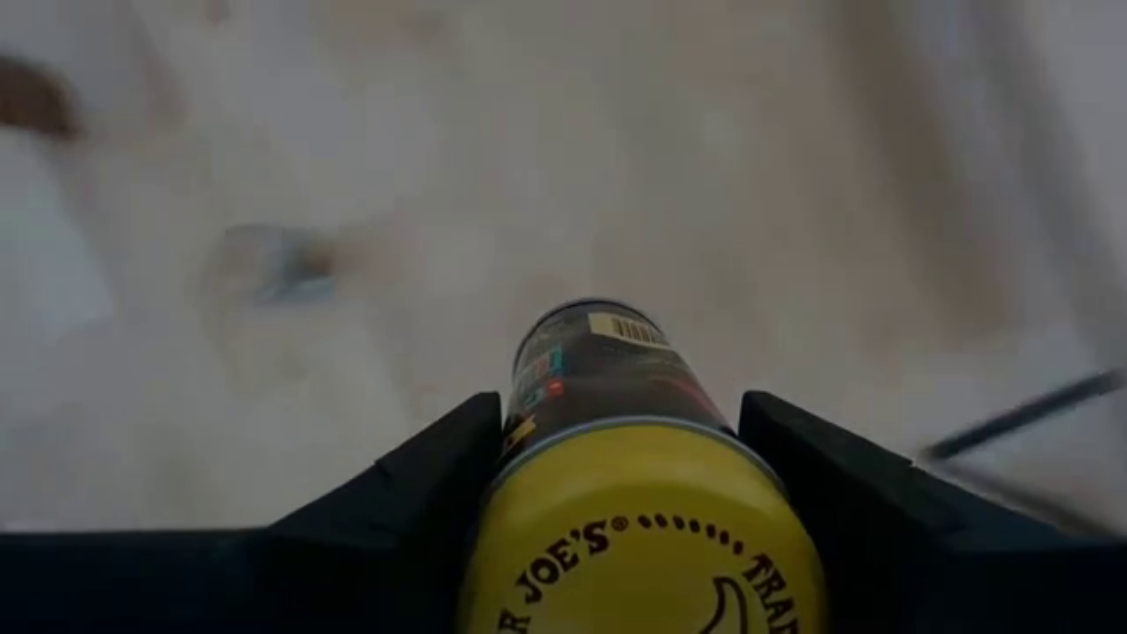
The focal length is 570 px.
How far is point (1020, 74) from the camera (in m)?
0.332
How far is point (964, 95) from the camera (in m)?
0.331
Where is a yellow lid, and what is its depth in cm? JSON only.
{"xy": [643, 538], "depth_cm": 6.6}
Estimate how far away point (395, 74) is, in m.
0.323
